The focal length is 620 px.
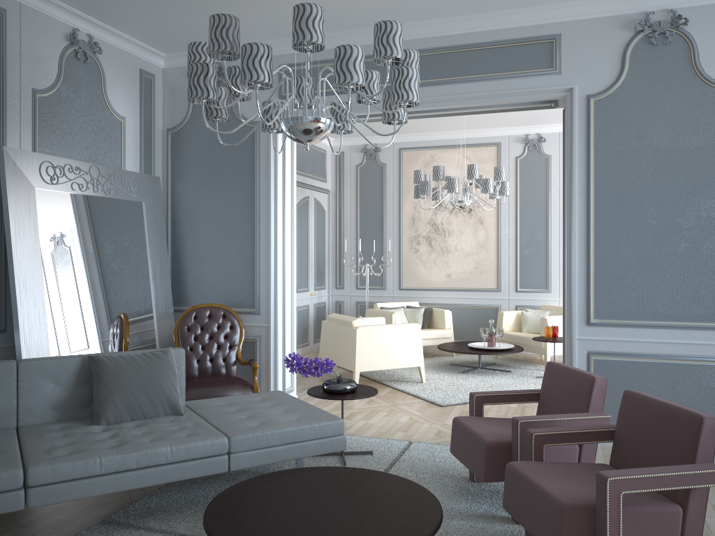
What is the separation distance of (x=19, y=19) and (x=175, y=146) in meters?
1.45

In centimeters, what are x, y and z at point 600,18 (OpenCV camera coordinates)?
(151, -148, 385)

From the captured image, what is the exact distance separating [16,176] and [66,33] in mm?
1074

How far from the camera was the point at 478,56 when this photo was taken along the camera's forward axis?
409 centimetres

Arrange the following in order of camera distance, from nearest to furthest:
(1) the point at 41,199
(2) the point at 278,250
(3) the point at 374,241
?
(1) the point at 41,199, (2) the point at 278,250, (3) the point at 374,241

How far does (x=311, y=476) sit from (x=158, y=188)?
2.89m

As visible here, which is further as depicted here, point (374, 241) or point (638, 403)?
point (374, 241)

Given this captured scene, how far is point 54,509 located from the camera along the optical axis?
287 cm

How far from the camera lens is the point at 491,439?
9.00ft

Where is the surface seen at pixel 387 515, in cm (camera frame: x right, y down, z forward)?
(11, 93, 223)

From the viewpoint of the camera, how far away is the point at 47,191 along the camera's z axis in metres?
3.74

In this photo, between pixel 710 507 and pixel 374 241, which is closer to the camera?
pixel 710 507

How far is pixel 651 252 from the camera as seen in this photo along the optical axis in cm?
375

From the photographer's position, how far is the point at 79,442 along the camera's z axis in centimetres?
267

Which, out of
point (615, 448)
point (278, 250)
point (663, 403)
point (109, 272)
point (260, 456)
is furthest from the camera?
point (278, 250)

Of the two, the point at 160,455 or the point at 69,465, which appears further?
the point at 160,455

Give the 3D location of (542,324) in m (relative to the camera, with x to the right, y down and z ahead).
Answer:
(1.91, 0.69, 6.37)

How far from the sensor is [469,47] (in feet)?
13.4

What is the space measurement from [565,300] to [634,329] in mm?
431

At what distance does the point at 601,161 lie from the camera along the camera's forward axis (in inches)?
151

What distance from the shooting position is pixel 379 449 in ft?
12.2

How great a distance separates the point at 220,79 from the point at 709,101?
3.33 metres

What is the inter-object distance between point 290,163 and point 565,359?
8.01 ft
